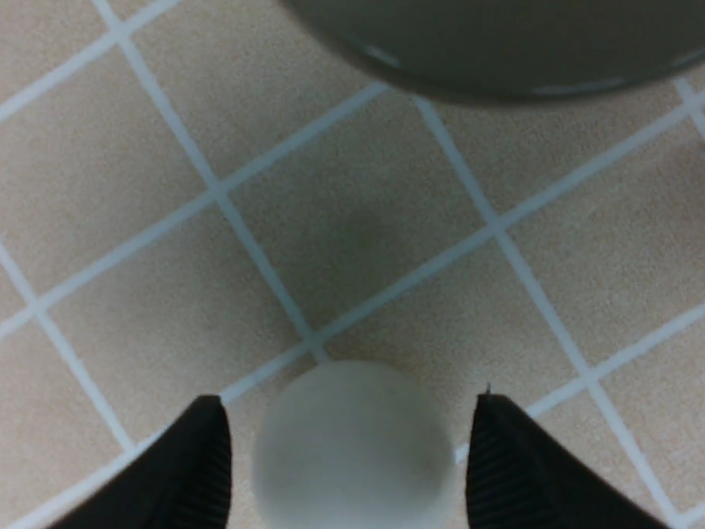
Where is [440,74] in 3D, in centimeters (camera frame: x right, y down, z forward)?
(0.8, -1.7, 6.2)

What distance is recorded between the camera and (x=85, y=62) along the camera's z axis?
0.147 m

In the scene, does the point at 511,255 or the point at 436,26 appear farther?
the point at 511,255

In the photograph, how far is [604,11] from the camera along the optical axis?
0.063 m

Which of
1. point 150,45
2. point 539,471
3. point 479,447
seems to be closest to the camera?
point 539,471

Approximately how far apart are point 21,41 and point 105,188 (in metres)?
0.035

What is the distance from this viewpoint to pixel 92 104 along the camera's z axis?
0.484 ft

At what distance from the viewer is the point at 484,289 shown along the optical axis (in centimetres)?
15.2

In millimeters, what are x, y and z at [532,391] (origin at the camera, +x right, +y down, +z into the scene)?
(40, 28, 154)

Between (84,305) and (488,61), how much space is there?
0.381 feet

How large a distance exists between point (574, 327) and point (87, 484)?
0.372 ft

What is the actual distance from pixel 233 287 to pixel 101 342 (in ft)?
0.103

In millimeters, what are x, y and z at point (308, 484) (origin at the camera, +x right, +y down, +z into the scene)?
(-8, 38, 119)

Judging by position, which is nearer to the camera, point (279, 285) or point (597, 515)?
point (597, 515)

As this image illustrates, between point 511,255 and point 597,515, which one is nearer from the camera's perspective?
point 597,515

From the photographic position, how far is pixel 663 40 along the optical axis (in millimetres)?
63

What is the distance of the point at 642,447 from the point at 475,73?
0.122 meters

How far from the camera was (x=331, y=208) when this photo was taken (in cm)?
15.0

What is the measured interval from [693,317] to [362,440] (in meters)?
0.082

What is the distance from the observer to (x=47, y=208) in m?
0.149

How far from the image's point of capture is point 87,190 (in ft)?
0.488

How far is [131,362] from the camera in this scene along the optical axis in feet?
0.497

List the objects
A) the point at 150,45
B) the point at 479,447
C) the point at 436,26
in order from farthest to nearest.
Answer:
1. the point at 150,45
2. the point at 479,447
3. the point at 436,26
